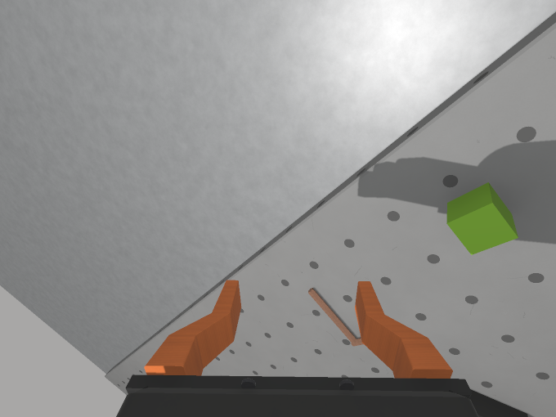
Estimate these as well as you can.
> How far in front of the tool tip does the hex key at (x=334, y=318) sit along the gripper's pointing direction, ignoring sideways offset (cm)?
12 centimetres
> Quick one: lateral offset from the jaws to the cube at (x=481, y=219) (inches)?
right: 5 inches
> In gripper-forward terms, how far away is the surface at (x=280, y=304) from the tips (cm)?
16 centimetres
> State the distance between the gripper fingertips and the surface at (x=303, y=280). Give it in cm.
18 centimetres
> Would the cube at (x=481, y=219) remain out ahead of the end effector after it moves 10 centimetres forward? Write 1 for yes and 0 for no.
0
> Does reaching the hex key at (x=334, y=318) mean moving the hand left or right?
right
